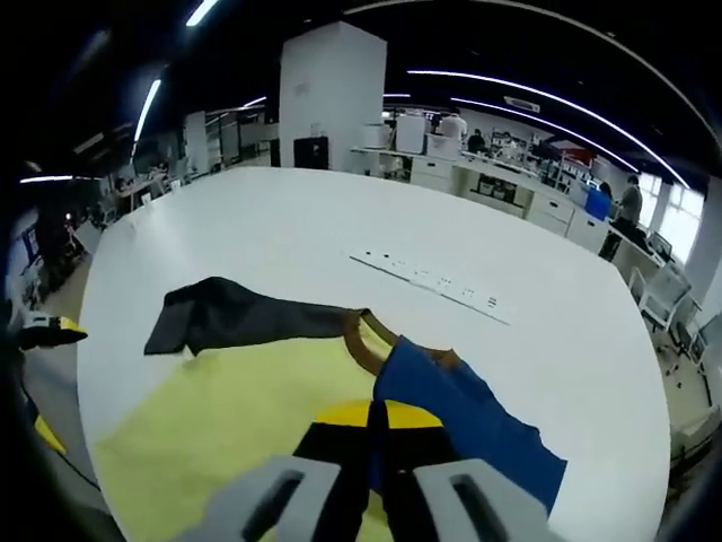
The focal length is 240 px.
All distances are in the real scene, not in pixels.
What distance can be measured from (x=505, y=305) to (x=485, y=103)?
6.37 meters

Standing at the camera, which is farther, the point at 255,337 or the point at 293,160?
the point at 293,160

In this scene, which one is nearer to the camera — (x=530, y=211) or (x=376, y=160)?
(x=530, y=211)

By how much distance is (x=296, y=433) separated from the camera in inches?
7.02

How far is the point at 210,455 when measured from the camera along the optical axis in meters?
0.14

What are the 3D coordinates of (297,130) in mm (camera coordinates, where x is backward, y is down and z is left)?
(-2352, -1960, 929)

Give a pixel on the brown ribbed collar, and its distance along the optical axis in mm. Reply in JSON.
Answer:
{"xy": [372, 339], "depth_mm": 271}

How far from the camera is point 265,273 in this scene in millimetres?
374

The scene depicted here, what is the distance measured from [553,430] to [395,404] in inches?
9.01

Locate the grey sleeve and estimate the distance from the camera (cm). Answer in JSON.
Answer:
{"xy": [243, 320], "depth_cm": 27.9}

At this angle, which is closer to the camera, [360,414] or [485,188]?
[360,414]

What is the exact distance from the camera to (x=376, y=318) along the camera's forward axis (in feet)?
0.98

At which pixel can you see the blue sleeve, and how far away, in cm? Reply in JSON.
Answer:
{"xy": [468, 412], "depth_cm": 18.6}

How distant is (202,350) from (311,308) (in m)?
0.16

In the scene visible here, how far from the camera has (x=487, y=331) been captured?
11.68 inches

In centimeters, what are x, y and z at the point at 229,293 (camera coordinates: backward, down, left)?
(-28.2, 0.5, 19.4)

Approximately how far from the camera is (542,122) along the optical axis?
137.38 inches

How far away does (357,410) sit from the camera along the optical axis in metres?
0.09

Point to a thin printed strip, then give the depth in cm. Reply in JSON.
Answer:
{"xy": [434, 285], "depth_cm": 37.1}

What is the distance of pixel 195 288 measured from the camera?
0.921 ft

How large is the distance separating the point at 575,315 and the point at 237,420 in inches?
21.37
